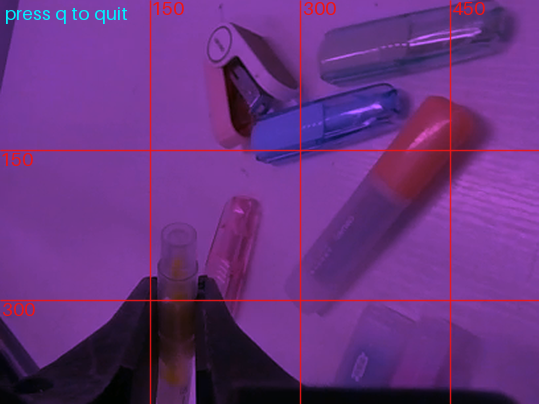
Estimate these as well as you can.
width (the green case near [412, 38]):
3 cm
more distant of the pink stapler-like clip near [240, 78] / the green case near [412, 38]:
the pink stapler-like clip
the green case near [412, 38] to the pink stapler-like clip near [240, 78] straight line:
10 cm
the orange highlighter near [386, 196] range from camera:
22 cm
